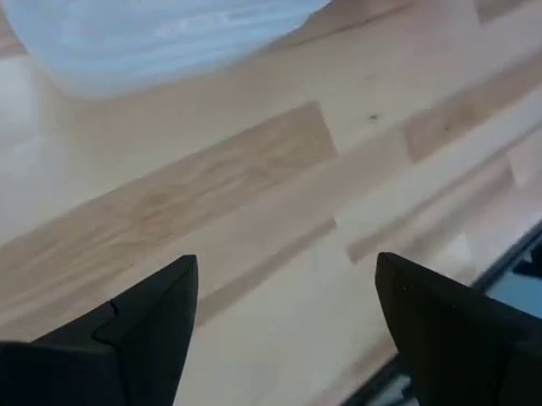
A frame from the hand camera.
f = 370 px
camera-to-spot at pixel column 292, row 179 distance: 28.1 centimeters.
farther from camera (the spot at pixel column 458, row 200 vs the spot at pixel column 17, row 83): The spot at pixel column 458, row 200.
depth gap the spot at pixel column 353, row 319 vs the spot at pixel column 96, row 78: 9.4 centimeters.
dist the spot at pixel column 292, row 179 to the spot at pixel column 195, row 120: 8.5 centimeters.
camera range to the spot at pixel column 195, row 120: 24.5 centimeters.
